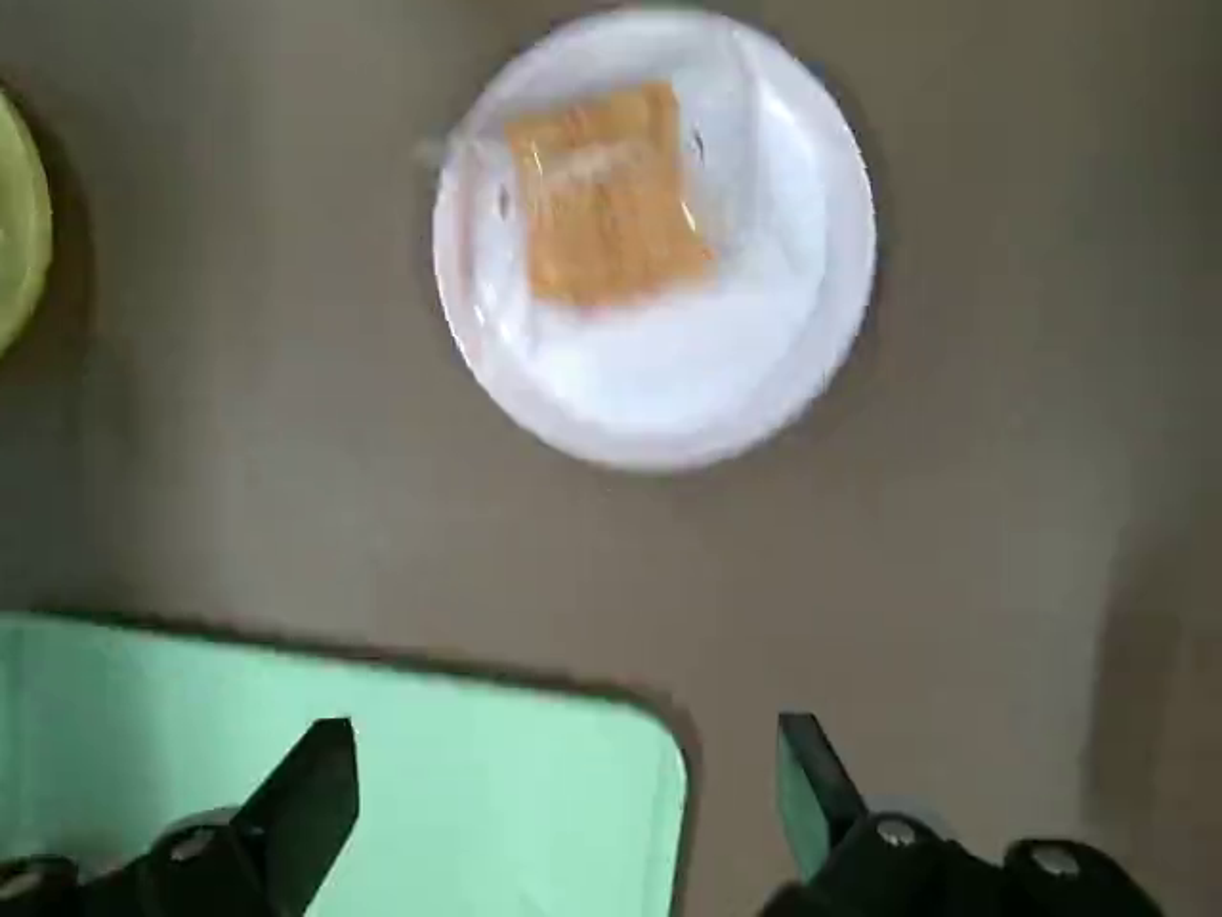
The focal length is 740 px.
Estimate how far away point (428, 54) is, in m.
0.324
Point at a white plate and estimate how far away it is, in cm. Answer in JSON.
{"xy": [764, 363], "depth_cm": 32.2}
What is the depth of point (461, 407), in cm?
34.6
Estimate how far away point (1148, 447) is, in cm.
32.0
